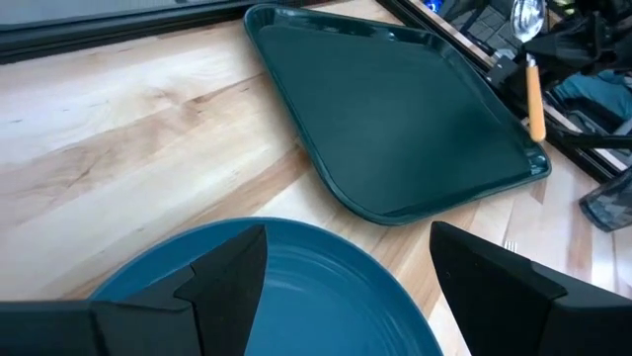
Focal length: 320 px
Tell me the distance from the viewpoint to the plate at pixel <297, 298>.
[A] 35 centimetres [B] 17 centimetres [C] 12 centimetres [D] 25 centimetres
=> [D] 25 centimetres
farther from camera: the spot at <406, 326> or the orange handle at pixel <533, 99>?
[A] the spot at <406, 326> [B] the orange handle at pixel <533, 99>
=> [B] the orange handle at pixel <533, 99>
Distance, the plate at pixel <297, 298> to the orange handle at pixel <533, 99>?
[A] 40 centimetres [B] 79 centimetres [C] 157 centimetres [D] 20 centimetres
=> [A] 40 centimetres
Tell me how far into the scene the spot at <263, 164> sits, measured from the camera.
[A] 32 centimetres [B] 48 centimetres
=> [A] 32 centimetres
